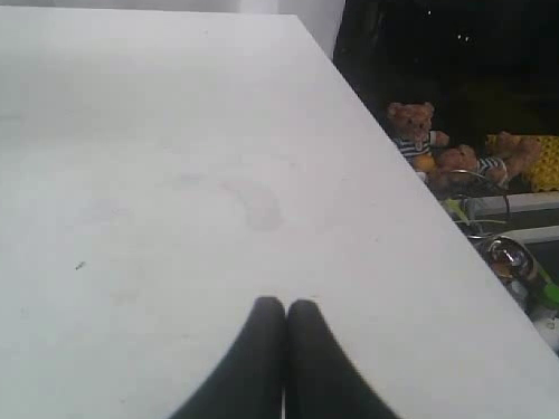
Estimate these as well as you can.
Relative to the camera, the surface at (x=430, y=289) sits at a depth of 35 centimeters.
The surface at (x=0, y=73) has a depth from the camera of 51 centimeters.
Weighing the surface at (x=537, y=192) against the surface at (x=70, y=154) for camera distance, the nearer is the surface at (x=70, y=154).
